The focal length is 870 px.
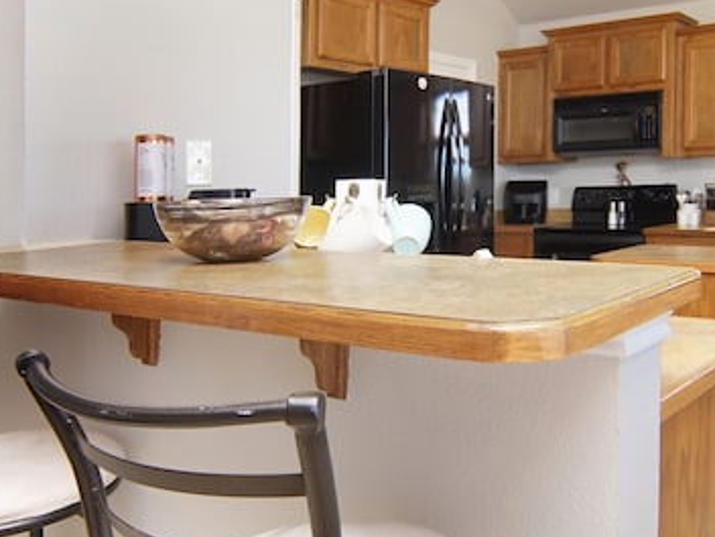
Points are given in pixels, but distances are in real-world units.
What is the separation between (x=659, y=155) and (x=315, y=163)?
255cm

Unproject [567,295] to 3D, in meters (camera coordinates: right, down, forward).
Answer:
(0.23, 0.03, 0.94)

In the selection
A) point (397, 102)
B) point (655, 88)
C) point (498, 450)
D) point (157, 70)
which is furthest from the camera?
point (655, 88)

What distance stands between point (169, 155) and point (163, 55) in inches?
11.0

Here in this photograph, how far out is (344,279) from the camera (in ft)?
3.88

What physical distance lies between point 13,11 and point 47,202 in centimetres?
41

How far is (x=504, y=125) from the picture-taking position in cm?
632

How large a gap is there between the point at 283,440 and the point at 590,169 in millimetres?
5184

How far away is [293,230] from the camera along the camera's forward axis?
158cm

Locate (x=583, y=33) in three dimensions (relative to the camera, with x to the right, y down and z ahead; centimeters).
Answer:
(152, -158, 576)

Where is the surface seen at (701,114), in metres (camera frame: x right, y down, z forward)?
(2.18, -0.98, 5.33)

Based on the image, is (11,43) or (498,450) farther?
(11,43)

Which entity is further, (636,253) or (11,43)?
(636,253)

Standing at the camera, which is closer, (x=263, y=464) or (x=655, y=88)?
(x=263, y=464)

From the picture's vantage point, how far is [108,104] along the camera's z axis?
6.92 ft

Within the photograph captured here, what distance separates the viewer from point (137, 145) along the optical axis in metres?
2.11

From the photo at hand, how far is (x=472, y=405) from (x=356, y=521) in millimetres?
296

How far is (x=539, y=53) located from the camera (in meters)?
6.11

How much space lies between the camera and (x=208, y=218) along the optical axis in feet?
4.88

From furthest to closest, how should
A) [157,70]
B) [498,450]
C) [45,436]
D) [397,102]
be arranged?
1. [397,102]
2. [157,70]
3. [45,436]
4. [498,450]

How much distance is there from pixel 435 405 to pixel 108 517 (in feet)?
1.47

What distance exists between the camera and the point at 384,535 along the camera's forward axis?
1131 millimetres

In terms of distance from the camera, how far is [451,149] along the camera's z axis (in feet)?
14.8
